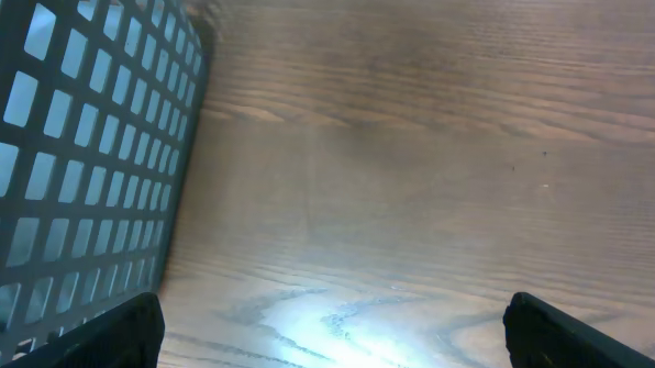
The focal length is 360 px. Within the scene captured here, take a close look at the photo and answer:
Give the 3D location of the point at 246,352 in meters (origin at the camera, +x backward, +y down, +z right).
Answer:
(-0.382, 0.181, -0.087)

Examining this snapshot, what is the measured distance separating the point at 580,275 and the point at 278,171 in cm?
33.9

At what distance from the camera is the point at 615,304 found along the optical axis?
358mm

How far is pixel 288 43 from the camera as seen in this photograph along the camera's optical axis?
0.424 metres

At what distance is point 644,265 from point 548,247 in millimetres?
96

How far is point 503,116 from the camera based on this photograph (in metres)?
0.392

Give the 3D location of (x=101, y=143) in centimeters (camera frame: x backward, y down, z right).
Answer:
(-23.9, -2.7, -15.1)

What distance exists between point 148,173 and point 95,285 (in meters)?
0.099

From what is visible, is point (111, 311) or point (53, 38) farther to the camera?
point (53, 38)

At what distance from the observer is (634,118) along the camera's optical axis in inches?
14.97

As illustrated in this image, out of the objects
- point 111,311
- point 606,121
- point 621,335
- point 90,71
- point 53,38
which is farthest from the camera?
point 606,121

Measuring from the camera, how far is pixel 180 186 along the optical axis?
402 millimetres

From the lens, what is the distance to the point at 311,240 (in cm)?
39.1

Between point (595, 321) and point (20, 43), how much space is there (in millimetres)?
501

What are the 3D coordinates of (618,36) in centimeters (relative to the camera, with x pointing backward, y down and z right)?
(-39.3, -16.5, 32.5)

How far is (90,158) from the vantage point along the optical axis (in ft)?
0.759

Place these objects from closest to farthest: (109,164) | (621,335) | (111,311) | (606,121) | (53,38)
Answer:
1. (111,311)
2. (53,38)
3. (109,164)
4. (621,335)
5. (606,121)

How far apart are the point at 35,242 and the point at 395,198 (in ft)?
1.001

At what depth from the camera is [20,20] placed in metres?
0.164

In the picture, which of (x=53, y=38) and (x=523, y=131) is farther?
(x=523, y=131)

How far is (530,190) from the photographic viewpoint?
379 mm

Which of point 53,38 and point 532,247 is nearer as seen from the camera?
point 53,38

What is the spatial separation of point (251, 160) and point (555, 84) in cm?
35.1
